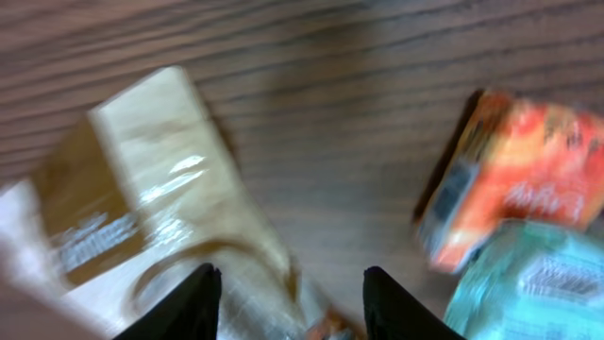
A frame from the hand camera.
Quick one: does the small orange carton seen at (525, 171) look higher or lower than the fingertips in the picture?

higher

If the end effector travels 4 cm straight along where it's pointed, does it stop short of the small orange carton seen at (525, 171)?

no

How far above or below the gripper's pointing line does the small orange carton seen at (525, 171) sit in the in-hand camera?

2.4 cm up

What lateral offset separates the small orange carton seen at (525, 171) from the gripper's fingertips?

8.3 cm to the right

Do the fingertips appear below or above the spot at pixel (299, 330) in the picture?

above

